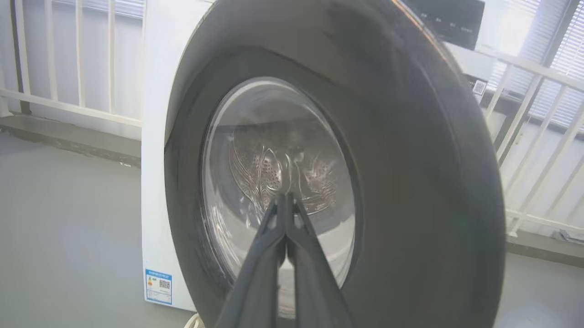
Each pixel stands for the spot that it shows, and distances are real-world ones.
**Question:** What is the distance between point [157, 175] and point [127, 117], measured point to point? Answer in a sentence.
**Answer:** My estimate is 97.6 cm.

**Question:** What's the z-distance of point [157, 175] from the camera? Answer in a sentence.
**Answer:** It's roughly 44.2 cm from the lens.

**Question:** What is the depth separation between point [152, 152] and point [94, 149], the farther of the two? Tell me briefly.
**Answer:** About 69.7 cm further away.

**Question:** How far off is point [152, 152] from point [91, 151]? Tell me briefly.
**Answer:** 103.1 cm

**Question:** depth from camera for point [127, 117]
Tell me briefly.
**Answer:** Depth: 117.4 cm.

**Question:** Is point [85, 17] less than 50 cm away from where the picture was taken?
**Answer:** No

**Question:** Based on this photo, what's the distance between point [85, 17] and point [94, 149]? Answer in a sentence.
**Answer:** It comes to 62.5 cm.

